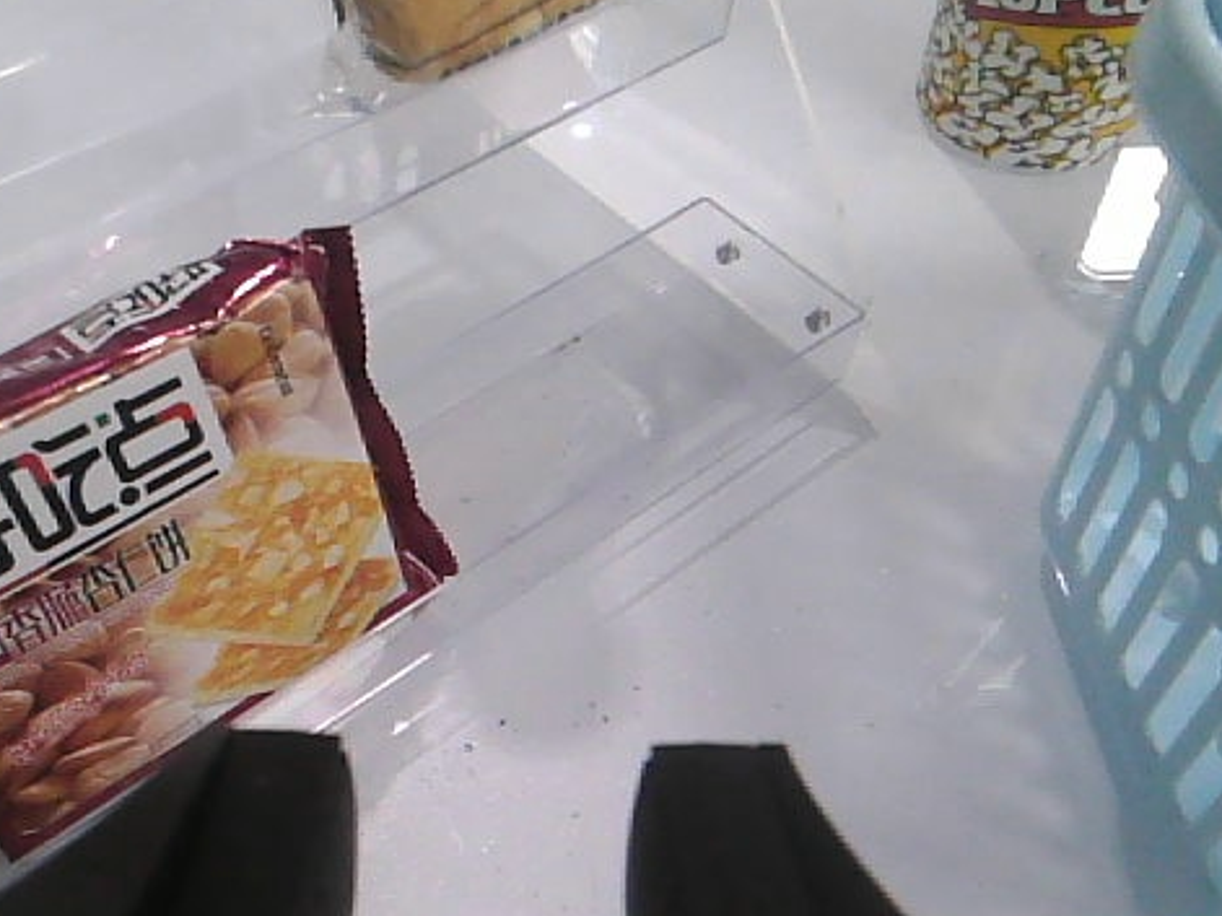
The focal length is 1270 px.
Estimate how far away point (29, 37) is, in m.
0.57
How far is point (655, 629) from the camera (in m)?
0.39
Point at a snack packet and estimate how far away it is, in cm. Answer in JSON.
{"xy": [105, 535], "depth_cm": 29.3}
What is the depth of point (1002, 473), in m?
0.43
